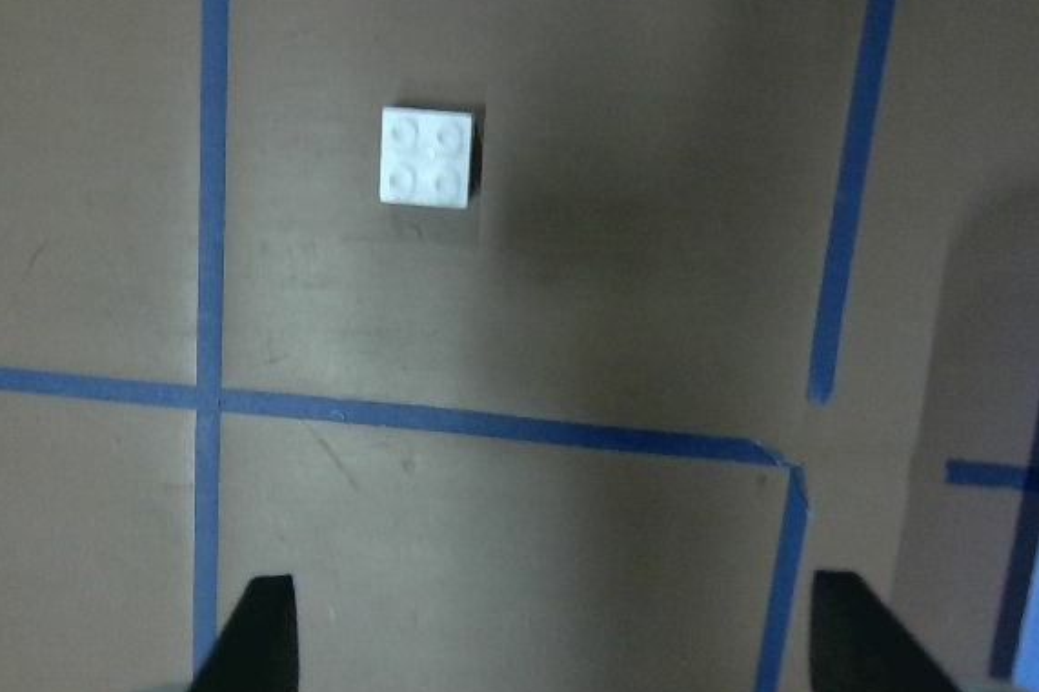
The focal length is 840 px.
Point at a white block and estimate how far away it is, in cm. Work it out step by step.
Pixel: (424, 170)
Edge pixels: (423, 204), (428, 110)
Apparent size = √((428 - 423)² + (204 - 110)²) = 94 px
Actual size ≈ 3.3 cm
Distance from the camera = focal length · actual size / apparent size = 840 · 3.3 / 94 = 29.5 cm
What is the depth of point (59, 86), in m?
0.322
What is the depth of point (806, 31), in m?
0.306
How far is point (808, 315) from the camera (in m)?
0.327
